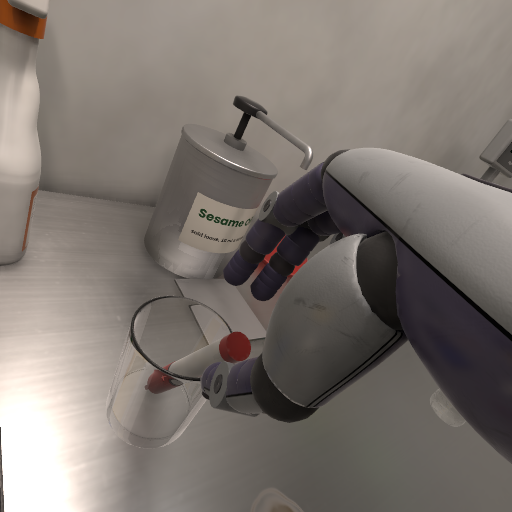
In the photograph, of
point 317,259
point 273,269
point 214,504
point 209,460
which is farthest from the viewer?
point 209,460

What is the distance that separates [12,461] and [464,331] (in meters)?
0.279

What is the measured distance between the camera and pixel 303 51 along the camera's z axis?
0.552 m

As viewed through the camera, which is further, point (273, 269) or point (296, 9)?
point (296, 9)

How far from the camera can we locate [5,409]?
0.798 feet

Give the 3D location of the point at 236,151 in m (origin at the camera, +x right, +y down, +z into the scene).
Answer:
(-0.024, -0.128, 0.422)

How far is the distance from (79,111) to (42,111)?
0.042 metres

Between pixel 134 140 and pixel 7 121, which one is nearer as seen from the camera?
pixel 7 121

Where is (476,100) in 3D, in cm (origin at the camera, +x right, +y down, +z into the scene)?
(56.2, -39.6, 87.9)

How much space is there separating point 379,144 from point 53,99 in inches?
25.65

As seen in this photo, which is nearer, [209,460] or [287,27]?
[209,460]

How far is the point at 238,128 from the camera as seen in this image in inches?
16.76

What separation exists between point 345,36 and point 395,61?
14.8cm

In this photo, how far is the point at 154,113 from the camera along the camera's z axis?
1.626ft

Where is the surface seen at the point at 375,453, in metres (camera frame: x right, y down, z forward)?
(0.126, 0.208, 0.364)

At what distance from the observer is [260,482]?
283 millimetres

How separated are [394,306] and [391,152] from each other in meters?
0.055

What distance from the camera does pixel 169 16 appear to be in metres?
0.431

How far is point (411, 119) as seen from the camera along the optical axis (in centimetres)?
79.5

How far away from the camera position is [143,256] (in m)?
0.461

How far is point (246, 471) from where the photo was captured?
28.5 centimetres

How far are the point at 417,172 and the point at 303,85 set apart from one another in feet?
1.883

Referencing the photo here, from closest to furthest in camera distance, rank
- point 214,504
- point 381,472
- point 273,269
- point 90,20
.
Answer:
point 273,269, point 214,504, point 381,472, point 90,20
